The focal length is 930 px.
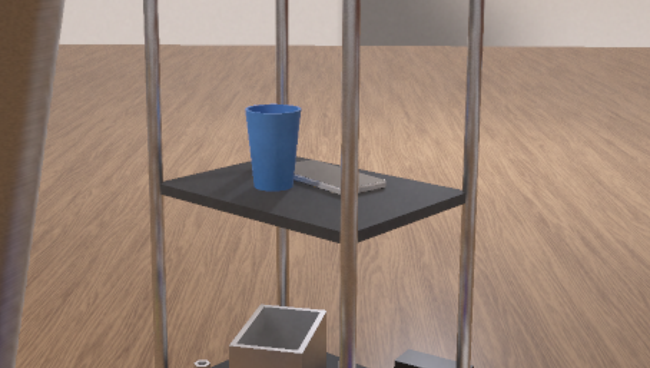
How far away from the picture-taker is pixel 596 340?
137.8 centimetres

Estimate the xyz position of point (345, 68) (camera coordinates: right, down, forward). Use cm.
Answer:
(1.9, -11.0, 88.2)

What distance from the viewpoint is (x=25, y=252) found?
0.521 meters

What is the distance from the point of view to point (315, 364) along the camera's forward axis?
1.170 metres

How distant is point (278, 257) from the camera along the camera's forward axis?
1.312 meters

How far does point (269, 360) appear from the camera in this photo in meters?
1.103

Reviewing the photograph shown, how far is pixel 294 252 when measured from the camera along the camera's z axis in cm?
174.5

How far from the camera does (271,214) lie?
3.274 ft

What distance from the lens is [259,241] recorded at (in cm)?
181.0

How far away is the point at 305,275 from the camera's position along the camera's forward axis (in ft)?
5.337
